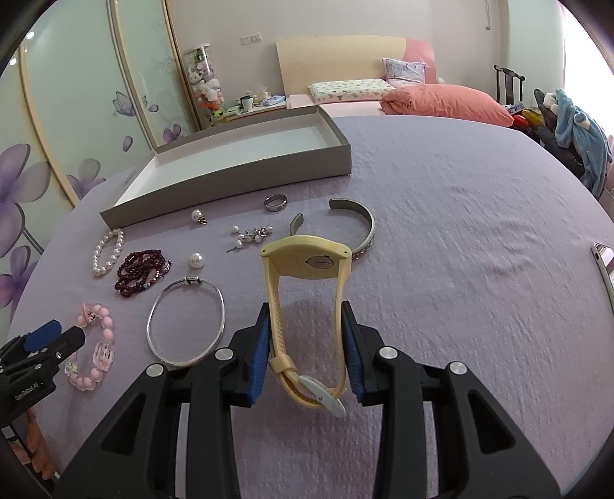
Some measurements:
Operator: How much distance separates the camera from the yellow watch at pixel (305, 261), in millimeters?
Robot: 125 millimeters or so.
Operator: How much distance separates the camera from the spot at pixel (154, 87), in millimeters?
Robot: 1139 millimeters or so.
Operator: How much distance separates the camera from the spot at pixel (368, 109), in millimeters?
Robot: 1329 millimeters or so.
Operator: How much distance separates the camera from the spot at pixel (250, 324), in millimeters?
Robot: 141 millimeters or so.
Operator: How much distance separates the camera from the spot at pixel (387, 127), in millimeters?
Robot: 334 millimeters or so.
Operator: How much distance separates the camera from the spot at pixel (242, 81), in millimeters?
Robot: 1690 millimeters or so.
